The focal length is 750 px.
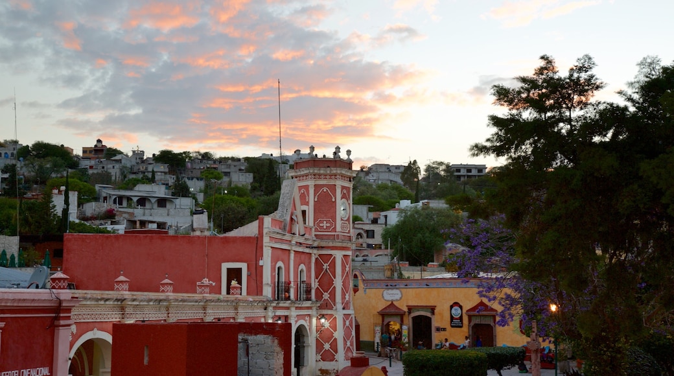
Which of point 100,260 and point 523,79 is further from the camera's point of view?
point 100,260

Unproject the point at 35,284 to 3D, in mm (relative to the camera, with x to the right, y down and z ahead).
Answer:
(-5378, 1727, 13422)

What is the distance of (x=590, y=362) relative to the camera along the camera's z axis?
17.4 m

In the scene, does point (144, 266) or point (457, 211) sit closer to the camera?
point (457, 211)

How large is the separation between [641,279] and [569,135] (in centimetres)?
462

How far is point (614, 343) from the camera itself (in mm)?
16844

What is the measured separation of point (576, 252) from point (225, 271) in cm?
1578

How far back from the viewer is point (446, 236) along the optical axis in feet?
89.7

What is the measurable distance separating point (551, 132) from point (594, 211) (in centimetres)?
212

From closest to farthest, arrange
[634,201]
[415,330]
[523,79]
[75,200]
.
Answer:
[634,201] < [523,79] < [415,330] < [75,200]

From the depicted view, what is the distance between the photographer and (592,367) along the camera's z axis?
17.5 m

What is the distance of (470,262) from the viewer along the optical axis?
22.3 metres

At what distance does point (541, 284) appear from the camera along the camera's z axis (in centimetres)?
2038

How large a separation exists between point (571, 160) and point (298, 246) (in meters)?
17.4

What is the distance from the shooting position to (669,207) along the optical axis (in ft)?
46.5

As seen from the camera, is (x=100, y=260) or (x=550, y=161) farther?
(x=100, y=260)

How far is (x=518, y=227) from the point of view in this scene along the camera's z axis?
17.9 m

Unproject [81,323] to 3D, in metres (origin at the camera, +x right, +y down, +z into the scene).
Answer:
(-5.40, 2.85, 15.90)

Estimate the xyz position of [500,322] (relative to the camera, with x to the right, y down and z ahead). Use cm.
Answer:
(493, 405, 2270)

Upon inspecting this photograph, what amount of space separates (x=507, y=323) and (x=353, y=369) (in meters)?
9.26

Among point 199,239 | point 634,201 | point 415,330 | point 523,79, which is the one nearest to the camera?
point 634,201

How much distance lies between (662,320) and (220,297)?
12.2 meters

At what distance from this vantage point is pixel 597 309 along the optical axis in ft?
54.4
